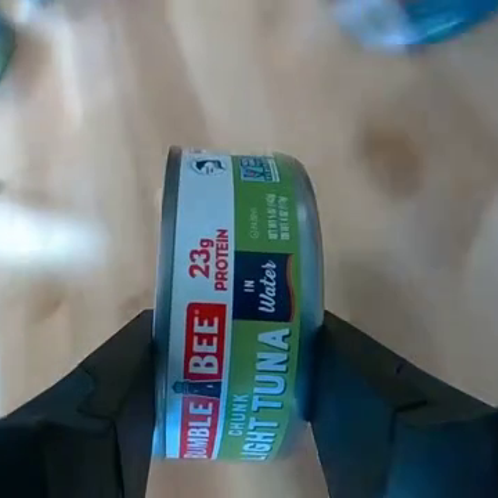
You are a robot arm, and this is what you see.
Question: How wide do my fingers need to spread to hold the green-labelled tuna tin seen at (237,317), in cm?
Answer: 3.2 centimetres

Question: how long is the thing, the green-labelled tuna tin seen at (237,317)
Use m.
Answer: 0.067 metres

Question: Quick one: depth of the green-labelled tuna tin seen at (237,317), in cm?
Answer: 8.4 centimetres

